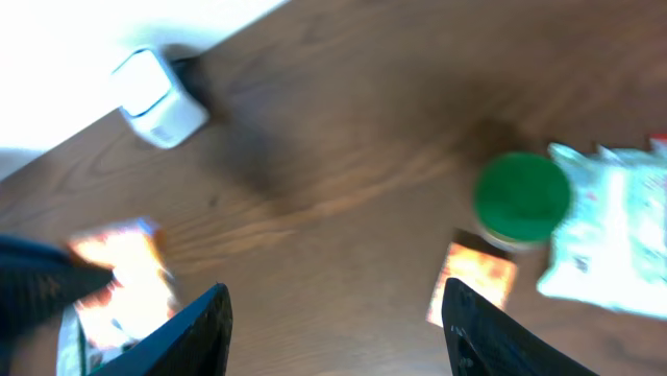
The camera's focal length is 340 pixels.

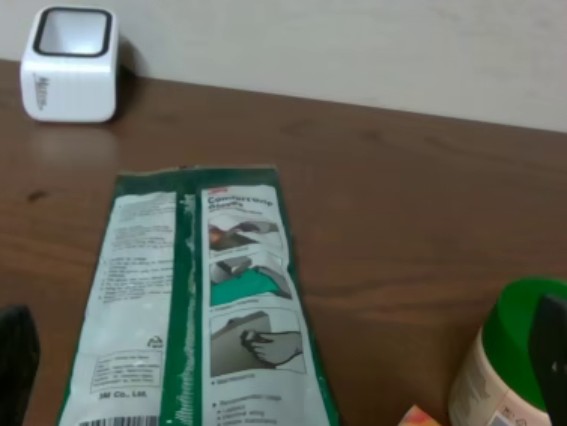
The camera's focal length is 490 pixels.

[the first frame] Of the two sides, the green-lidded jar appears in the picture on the right.
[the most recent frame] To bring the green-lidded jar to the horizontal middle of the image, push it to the left.
